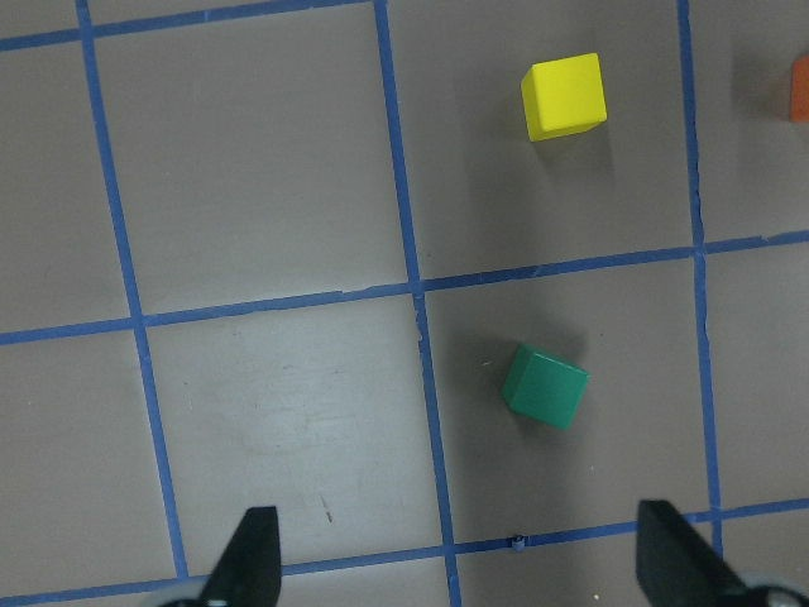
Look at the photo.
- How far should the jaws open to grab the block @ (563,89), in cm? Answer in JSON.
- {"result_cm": 6.0}
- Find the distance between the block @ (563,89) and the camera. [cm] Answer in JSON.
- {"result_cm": 43.2}
